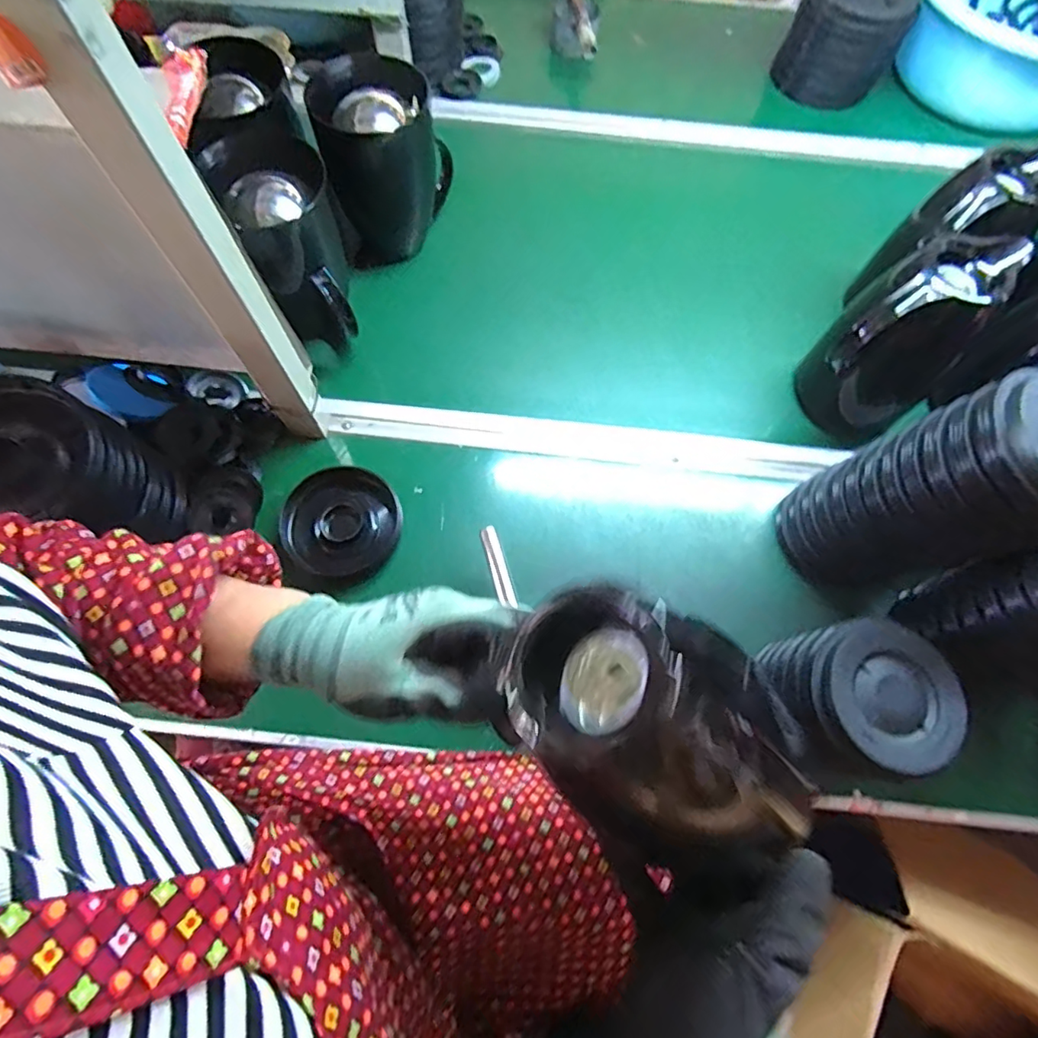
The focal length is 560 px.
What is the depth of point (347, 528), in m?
0.574
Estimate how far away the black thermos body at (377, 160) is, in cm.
66.8
